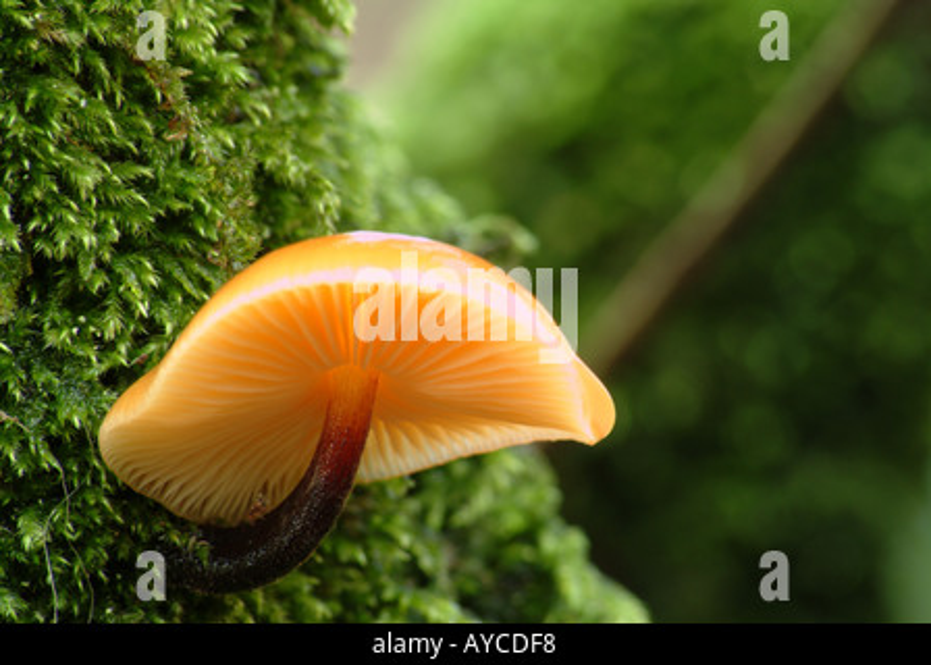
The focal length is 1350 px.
how far away is the orange mushroom from the camera in this shot
=> Depth: 11.7 centimeters.
Along the viewing direction, how far away is the mushroom stem at x=298, y=508?
=> Close to 11.7 centimeters.
From the viewpoint of this shot, is the surface at x=71, y=69 under 20 centimeters away?
=> yep
Can you tell how far the surface at x=318, y=499 is from the camera?
=> Its depth is about 11.6 centimeters.
distance the orange mushroom at x=337, y=391 and the mushroom stem at x=298, y=508
=> About 1.1 centimeters apart.
How far does the surface at x=385, y=370 lie from the point of view of this shot?
=> Depth: 11.6 centimeters.
